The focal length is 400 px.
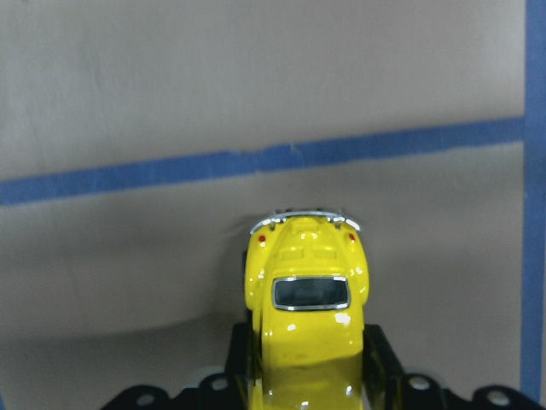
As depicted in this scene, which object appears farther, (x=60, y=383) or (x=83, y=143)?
(x=60, y=383)

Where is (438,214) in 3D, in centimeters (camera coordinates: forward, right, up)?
(16.2, 6.6, -0.3)

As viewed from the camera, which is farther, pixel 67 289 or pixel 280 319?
pixel 67 289

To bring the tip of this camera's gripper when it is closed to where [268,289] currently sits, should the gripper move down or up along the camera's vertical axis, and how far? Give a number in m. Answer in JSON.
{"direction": "up", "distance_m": 0.029}

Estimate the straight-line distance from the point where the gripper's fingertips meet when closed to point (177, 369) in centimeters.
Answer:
5.9

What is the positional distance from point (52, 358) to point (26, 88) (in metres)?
0.112

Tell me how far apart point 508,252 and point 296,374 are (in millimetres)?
110

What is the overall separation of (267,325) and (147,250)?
62mm

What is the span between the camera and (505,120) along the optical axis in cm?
15.4

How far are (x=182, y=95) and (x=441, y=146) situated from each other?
102 millimetres

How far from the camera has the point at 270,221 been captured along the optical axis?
0.150 metres

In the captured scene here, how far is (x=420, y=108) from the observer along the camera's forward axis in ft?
0.498

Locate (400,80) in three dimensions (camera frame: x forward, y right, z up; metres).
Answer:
(0.149, 0.047, 0.047)

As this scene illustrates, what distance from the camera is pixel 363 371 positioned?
0.134 metres

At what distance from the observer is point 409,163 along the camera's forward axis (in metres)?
0.156

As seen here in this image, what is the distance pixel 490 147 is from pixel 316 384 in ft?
0.366

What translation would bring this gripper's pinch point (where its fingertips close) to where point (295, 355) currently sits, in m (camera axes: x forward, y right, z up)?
(-0.030, -0.006, 0.008)

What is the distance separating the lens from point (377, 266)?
16.6 centimetres

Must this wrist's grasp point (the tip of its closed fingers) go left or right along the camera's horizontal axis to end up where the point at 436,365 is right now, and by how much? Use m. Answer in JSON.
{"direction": "right", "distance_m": 0.060}

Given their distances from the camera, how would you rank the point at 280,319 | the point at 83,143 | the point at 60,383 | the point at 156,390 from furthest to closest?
the point at 60,383 → the point at 83,143 → the point at 280,319 → the point at 156,390

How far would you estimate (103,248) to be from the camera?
160mm

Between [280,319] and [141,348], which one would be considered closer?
[280,319]

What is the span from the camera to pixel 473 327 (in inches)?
6.83

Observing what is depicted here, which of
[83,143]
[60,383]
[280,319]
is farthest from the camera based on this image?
[60,383]

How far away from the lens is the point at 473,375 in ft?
0.587

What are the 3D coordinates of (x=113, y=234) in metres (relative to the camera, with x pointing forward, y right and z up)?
(0.159, -0.065, -0.011)

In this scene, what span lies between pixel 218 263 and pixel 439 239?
3.62 inches
